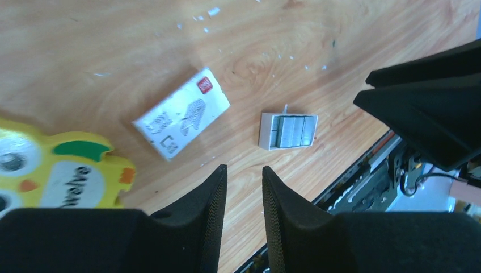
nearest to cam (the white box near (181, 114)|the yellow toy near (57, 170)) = The yellow toy
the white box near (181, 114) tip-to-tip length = 5.5 centimetres
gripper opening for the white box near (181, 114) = 2.9 centimetres
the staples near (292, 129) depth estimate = 21.2 centimetres
